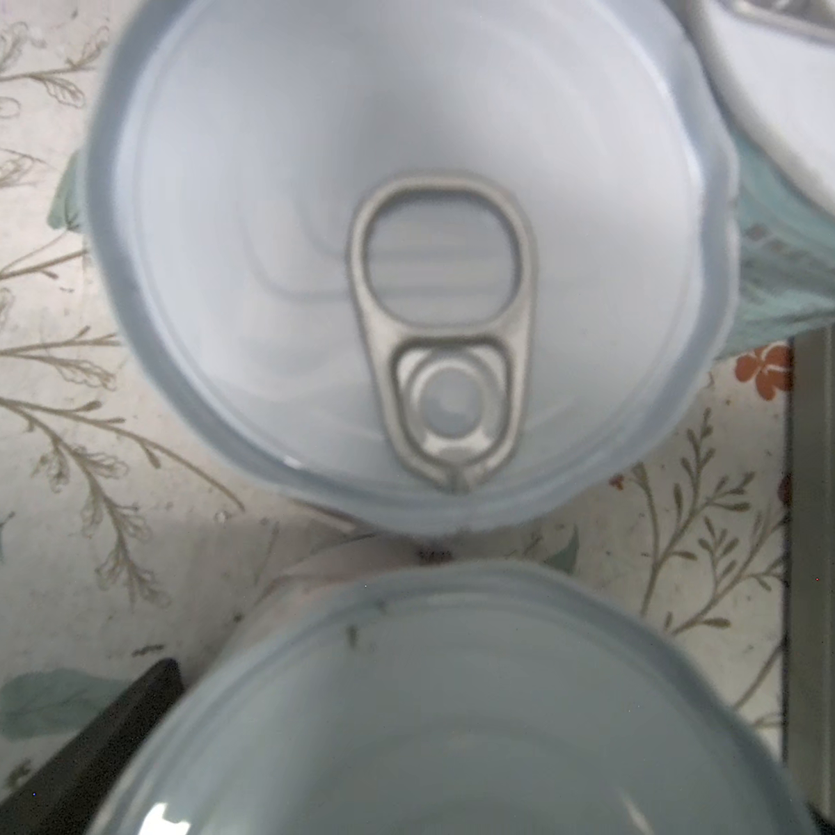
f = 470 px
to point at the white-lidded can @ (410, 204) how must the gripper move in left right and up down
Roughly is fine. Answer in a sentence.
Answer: Adjust 0cm to the right and 8cm up.
